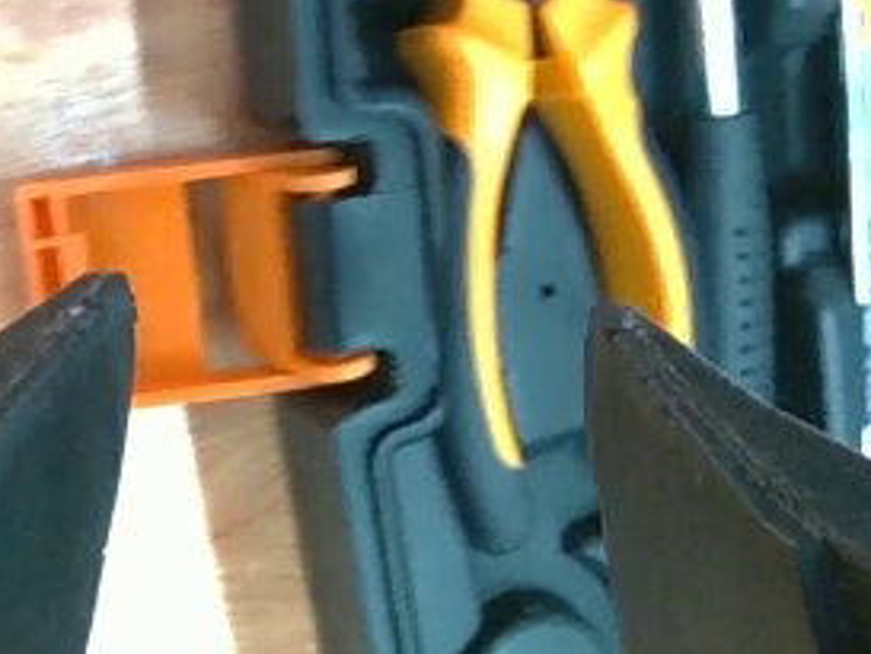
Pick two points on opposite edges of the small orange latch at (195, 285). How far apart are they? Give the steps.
Physical size ≈ 3.7 cm
Edge pixels: (182, 159), (207, 400)
Apparent size = √((207 - 182)² + (400 - 159)²) = 242 px
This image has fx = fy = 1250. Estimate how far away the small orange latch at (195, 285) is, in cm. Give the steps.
Depth = focal length × physical size / apparent size = 1250 × 3.7 / 242 = 19.1 cm
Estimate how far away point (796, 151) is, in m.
0.233
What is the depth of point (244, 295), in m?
0.200
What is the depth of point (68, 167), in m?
0.191
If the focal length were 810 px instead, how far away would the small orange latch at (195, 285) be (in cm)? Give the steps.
Depth = focal length × physical size / apparent size = 810 × 3.7 / 242 = 12.4 cm
